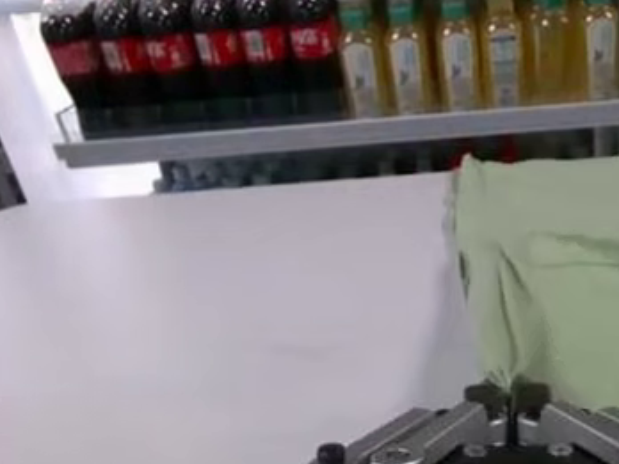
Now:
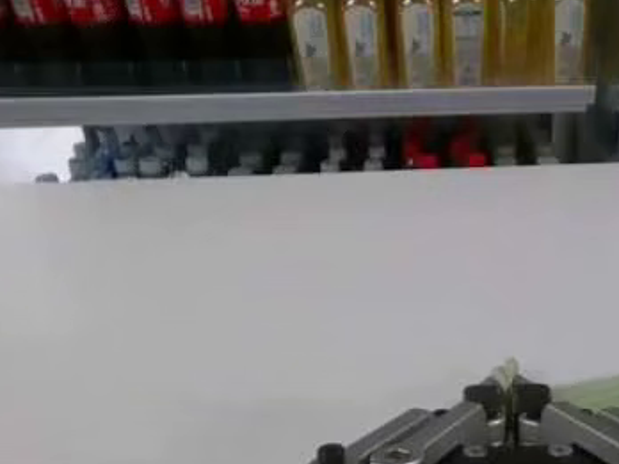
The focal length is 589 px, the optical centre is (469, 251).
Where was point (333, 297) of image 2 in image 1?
[373, 277]
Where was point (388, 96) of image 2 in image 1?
[432, 120]
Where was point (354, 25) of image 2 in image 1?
[399, 57]
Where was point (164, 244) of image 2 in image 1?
[233, 242]
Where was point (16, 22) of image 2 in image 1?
[108, 72]
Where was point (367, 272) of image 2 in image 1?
[403, 258]
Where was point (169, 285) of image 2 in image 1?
[238, 272]
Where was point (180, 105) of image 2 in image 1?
[245, 138]
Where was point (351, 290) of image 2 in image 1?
[389, 271]
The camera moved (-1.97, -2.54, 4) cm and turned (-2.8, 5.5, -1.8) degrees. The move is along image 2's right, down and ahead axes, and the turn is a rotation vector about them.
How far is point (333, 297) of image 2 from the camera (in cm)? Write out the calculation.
In image 1: (373, 277)
Lens distortion: small
With the camera's turn undone = (373, 277) rotated by (2.8, -5.5, 1.8) degrees = (314, 244)
Shift in y = 244 - 297 = -53 px
Pixels from centre = 244 - 251 = -7 px
Depth = (focal length * move down - pixels from centre * move ahead) / shift = (589 * (-2.54) - (-7) * 4) / (-53) = (-1496.06 - (-28)) / (-53) = -1468.06 / (-53) = 27.7 cm
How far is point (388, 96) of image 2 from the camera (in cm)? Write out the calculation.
In image 1: (432, 120)
Lens distortion: small
With the camera's turn undone = (432, 120) rotated by (2.8, -5.5, 1.8) degrees = (379, 86)
Shift in y = 86 - 96 = -10 px
Pixels from centre = 86 - 251 = -165 px
Depth = (focal length * move down - pixels from centre * move ahead) / shift = (589 * (-2.54) - (-165) * 4) / (-10) = (-1496.06 - (-660)) / (-10) = -836.06 / (-10) = 83.6 cm
